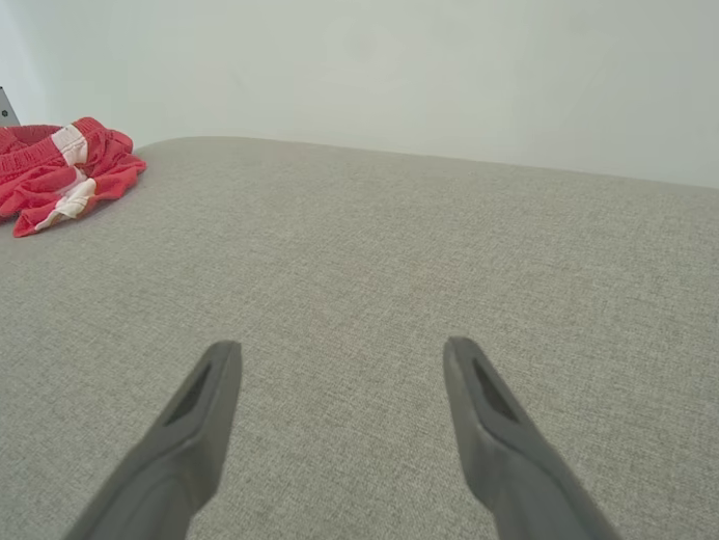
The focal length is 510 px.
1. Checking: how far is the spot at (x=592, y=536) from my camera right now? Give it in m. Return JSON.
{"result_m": 0.061}
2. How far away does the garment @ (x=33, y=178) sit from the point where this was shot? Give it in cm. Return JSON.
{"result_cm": 42.7}
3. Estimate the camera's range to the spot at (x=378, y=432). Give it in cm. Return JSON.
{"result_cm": 18.5}
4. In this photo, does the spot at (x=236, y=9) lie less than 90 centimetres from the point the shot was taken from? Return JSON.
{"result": true}
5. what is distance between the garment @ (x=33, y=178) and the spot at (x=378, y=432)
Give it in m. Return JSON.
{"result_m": 0.389}
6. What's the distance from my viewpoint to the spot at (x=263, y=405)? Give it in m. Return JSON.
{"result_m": 0.208}
